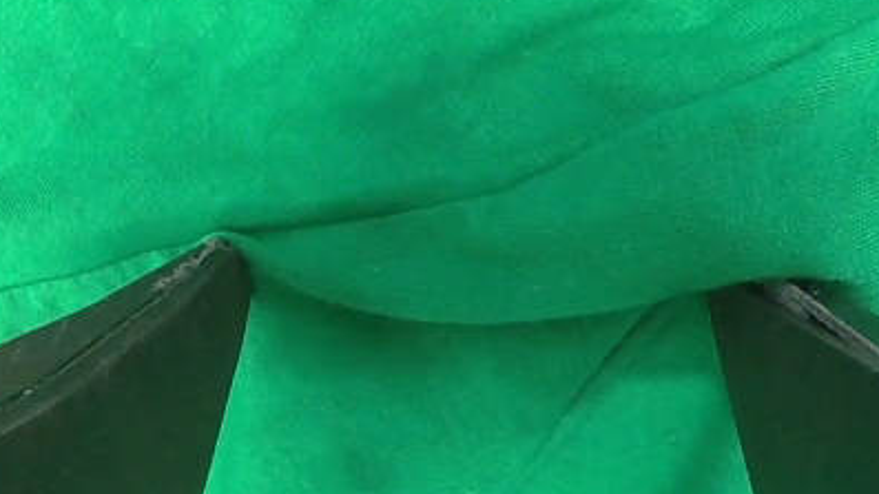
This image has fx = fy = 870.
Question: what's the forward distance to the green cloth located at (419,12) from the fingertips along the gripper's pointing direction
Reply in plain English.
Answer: For the fingertips to be even with the green cloth located at (419,12), the arm must advance 0.013 m.

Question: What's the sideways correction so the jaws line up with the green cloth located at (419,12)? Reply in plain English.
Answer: Measured left/right from the fingertips, the green cloth located at (419,12) sits 0.007 m left.

